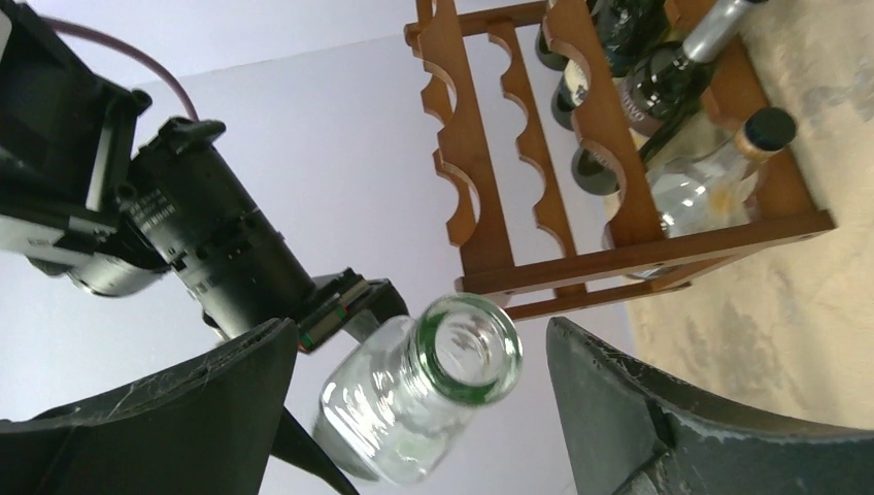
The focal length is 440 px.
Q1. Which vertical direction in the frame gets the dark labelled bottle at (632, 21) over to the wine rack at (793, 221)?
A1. down

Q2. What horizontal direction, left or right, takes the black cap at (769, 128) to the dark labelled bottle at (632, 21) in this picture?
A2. left

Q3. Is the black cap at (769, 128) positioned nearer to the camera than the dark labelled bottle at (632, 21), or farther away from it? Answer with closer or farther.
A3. closer

